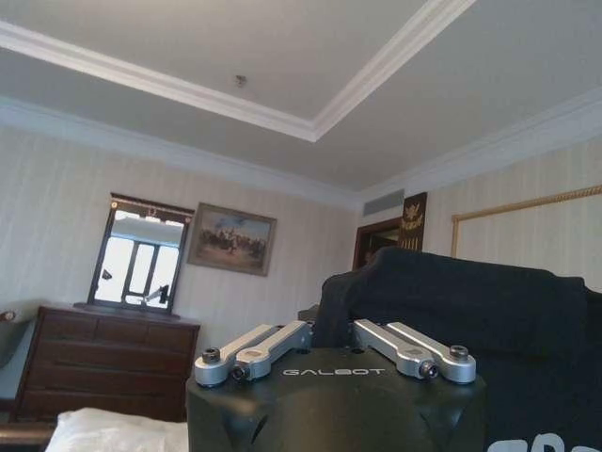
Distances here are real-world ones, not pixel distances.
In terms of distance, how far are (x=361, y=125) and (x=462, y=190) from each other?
89.5 centimetres

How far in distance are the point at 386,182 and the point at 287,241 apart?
3.855 ft

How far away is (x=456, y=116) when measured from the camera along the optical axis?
2379mm

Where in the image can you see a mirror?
[141,264]

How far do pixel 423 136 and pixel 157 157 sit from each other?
2408mm

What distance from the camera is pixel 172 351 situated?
294.7 cm

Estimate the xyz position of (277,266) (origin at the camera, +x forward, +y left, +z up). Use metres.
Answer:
(3.825, 0.248, -0.373)

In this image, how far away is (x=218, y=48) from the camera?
2.231 meters

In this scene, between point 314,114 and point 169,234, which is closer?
point 314,114

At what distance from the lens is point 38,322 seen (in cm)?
265.3

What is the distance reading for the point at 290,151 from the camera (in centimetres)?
331.9

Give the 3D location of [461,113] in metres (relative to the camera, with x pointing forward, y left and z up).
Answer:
(2.333, -1.009, 0.742)

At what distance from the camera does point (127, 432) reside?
4.451 feet

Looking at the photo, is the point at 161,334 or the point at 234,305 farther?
the point at 234,305

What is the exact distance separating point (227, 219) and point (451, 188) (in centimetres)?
208.1

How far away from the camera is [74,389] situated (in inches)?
105.59

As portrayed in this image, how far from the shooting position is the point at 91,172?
3.301 meters

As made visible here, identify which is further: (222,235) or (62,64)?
(222,235)
